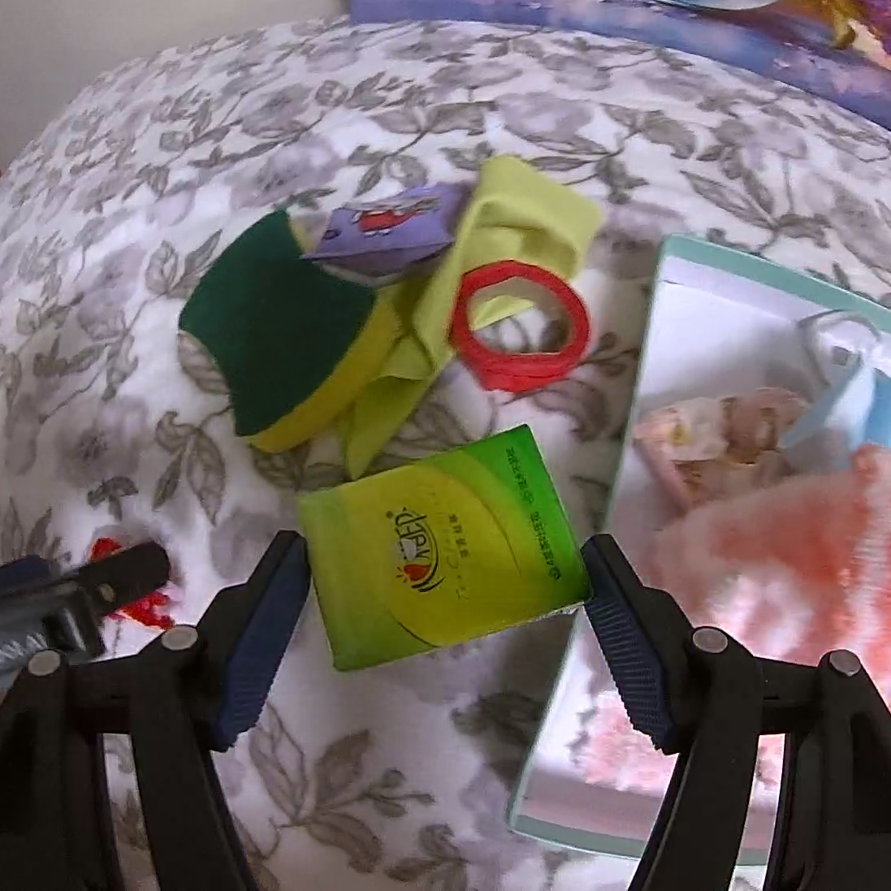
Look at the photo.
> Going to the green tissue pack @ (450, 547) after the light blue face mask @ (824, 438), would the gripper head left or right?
left
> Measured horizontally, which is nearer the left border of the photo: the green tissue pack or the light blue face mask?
the green tissue pack
